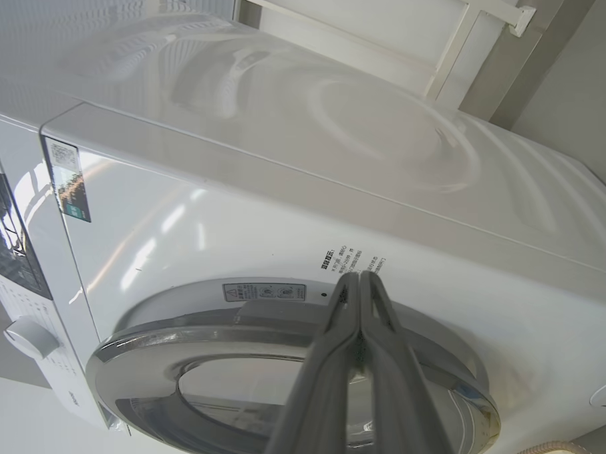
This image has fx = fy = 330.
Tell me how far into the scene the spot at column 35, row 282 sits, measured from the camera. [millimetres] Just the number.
345
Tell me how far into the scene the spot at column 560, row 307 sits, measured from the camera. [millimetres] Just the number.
236
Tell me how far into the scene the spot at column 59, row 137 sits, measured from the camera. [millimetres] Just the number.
231
